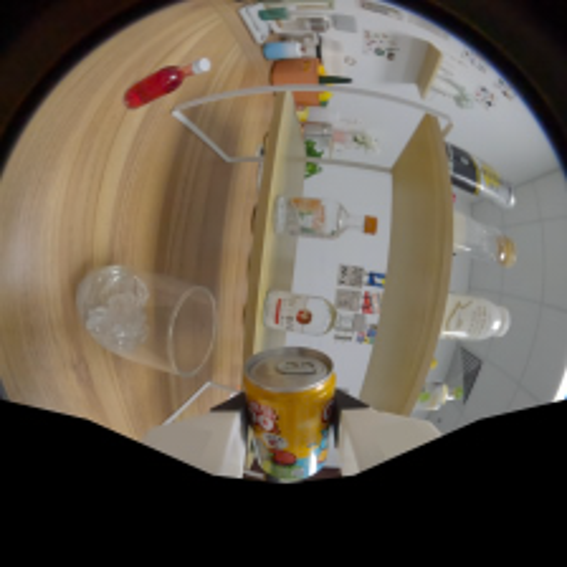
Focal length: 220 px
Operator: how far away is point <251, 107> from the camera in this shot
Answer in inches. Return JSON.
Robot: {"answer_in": 16.3}
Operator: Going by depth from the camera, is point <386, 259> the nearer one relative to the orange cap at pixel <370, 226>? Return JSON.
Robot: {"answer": false}
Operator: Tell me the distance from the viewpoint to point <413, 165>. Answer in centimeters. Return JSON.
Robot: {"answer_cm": 21.7}
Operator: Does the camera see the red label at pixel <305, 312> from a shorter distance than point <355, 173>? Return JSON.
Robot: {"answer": true}
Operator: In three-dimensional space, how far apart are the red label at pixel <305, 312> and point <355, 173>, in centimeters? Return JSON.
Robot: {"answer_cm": 207.6}
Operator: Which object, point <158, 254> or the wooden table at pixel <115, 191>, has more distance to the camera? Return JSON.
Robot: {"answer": "point <158, 254>"}
